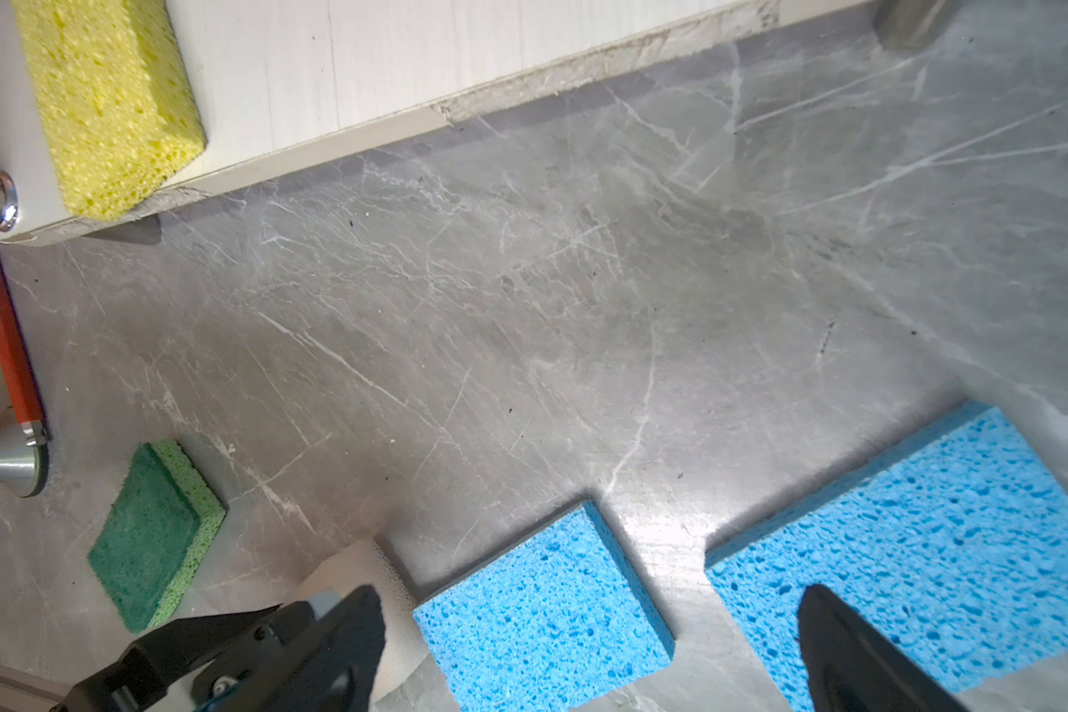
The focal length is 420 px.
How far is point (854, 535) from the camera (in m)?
0.164
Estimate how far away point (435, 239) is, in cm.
23.2
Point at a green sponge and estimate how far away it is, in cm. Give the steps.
Pixel: (156, 536)
Edges: (119, 614), (191, 460)
Size in the image = √((191 − 119)² + (614 − 460)²) = 170 px
Real size ≈ 12.2 cm
Depth = focal length × real size ÷ size in the image = 420 × 12.2 ÷ 170 = 30.1 cm
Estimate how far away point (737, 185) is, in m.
0.184
